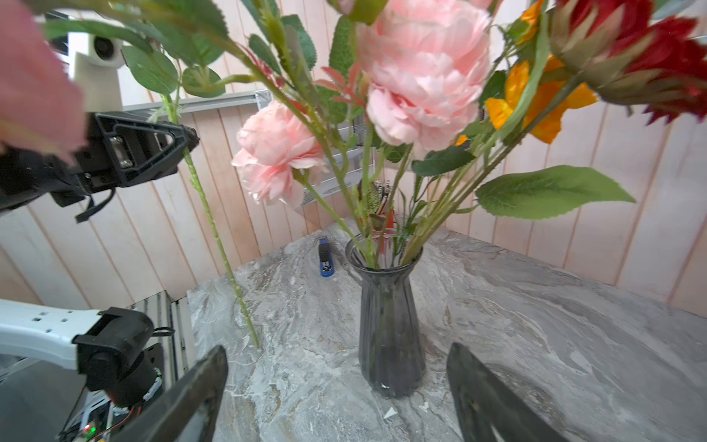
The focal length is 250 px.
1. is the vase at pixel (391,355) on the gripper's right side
Yep
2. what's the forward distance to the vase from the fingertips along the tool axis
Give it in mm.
158 millimeters
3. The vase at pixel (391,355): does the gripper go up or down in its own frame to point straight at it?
Down
